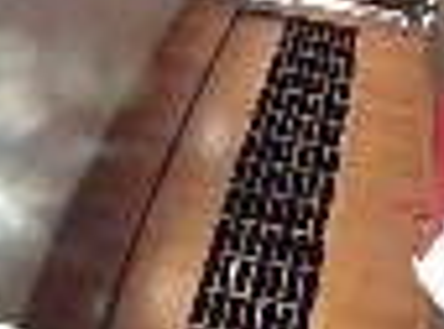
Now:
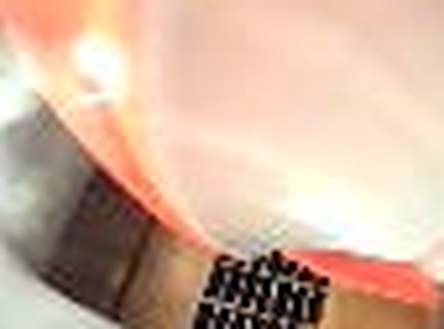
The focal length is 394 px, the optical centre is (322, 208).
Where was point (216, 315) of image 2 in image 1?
out of view
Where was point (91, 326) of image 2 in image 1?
out of view
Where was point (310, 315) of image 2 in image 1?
out of view
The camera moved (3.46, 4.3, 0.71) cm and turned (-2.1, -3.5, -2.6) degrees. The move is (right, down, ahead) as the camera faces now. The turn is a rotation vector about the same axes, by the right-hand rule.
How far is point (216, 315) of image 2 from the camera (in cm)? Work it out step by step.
Same point in image 1: out of view, so can't triangulate
Depth ~ 276.8 cm
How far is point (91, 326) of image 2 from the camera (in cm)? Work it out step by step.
Same point in image 1: out of view, so can't triangulate
Depth ~ 19.3 cm
